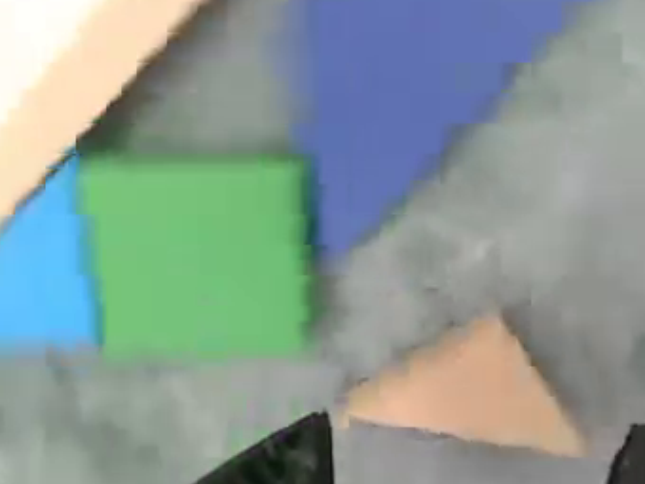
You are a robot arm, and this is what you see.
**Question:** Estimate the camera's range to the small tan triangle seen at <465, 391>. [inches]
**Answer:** 6 inches

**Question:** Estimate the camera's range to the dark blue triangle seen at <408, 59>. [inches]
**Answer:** 5 inches

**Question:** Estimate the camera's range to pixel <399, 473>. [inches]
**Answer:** 7 inches

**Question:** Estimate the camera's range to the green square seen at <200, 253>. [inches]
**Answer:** 6 inches

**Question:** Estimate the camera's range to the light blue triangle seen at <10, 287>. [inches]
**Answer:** 6 inches

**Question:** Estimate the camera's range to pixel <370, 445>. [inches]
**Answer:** 7 inches

